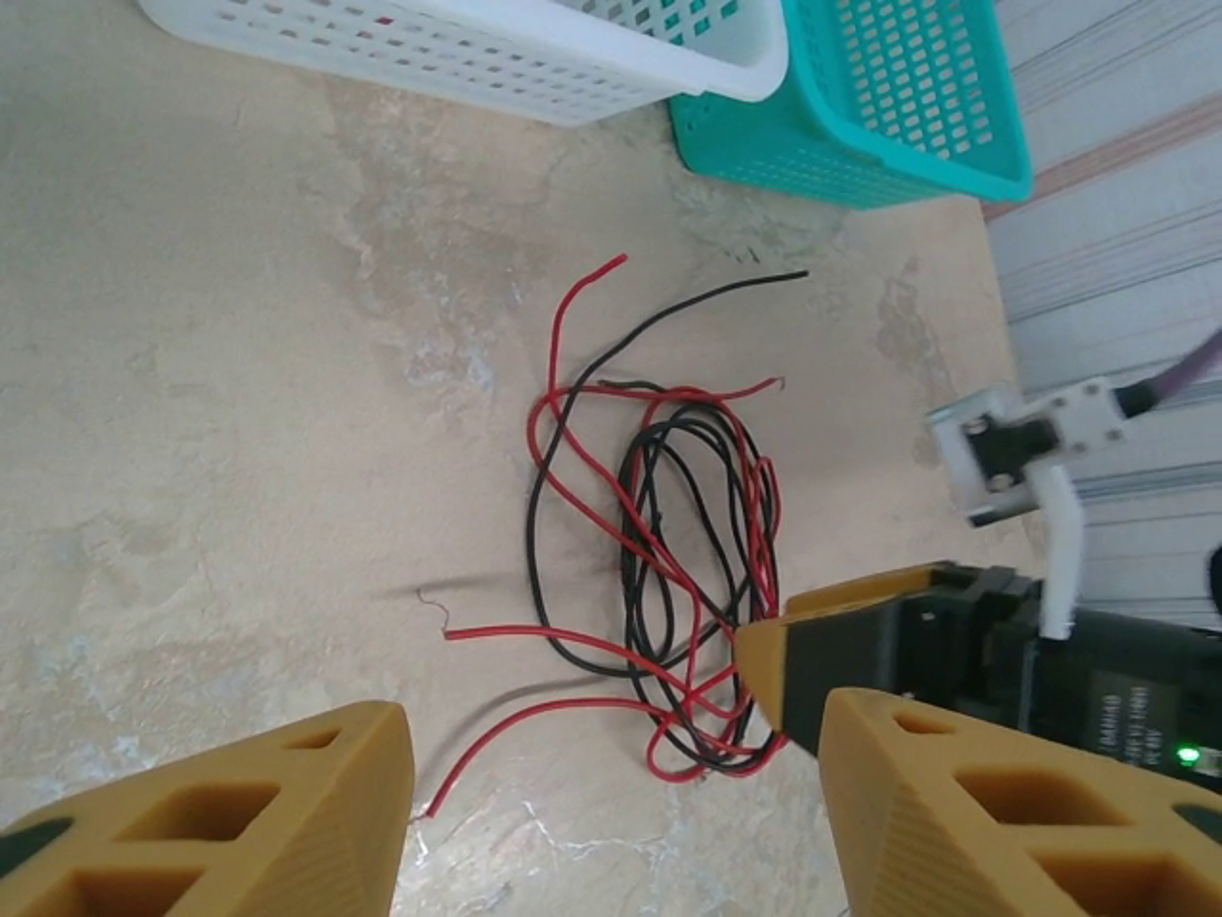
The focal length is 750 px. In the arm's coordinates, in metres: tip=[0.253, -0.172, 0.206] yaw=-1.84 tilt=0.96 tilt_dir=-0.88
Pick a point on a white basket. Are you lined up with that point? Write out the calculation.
White basket: pixel (587, 48)
Where the gripper would land if it went straight down: (226, 687)
Offset right in the image ≈ 0.056 m
Offset up in the image ≈ 0.202 m
Image right, in the arm's axes = (cos(yaw), sin(yaw)) = (cos(-1.84), sin(-1.84)) = (-0.266, -0.964)
Image up, in the arm's axes = (-sin(yaw), cos(yaw)) = (0.964, -0.266)
Move = offset right × image right + offset up × image up = 0.056 × (-0.266, -0.964) + 0.202 × (0.964, -0.266) = (0.180, -0.108) m
New position = tip + move = (0.253, -0.172) + (0.180, -0.108) = (0.433, -0.280) m
Length of the move = √(0.180² + (-0.108)²) = 0.210 m
Lined up (within 0.02 m)? 0.210 ≥ 0.02, so no
